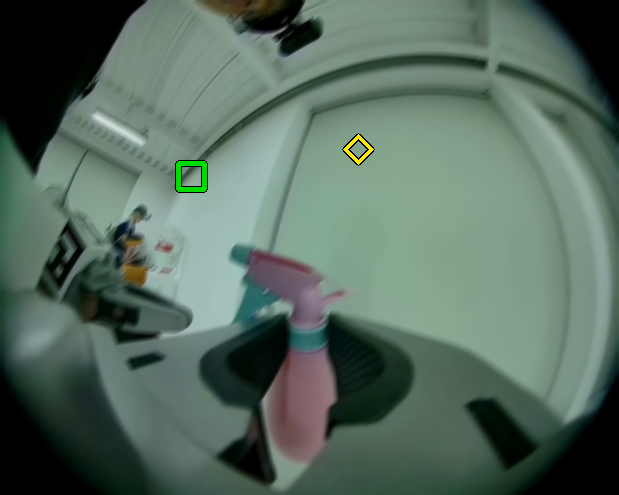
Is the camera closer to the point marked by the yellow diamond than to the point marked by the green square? yep
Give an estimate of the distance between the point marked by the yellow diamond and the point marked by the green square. ~242.3 cm
